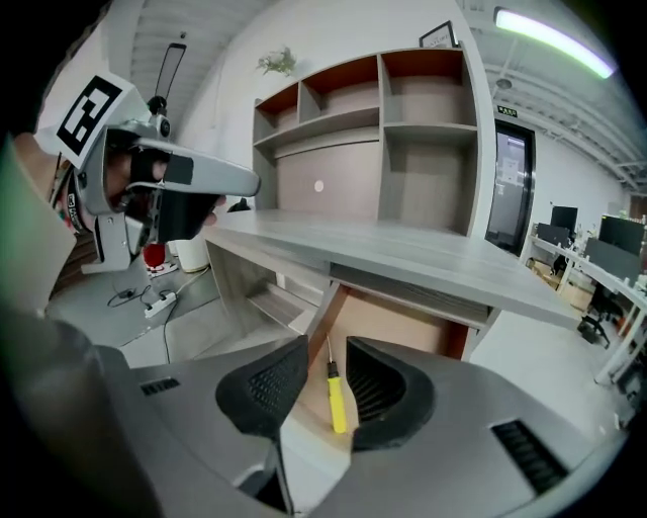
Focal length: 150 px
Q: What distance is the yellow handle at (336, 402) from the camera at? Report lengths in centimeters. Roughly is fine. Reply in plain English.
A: Along the camera's viewing axis, the yellow handle at (336, 402) is 16 cm out.
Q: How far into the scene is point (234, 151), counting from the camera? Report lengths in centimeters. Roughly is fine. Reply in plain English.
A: From the viewpoint of this photo, point (234, 151) is 95 cm away.
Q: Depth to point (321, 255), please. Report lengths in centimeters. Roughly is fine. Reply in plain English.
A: The depth of point (321, 255) is 16 cm.
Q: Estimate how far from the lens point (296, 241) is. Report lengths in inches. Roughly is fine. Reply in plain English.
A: The range from the camera to point (296, 241) is 7 in.
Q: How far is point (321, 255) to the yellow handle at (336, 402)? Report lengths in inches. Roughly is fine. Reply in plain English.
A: The yellow handle at (336, 402) lies at a distance from point (321, 255) of about 8 in.
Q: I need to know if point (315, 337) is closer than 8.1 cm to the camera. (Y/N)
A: N
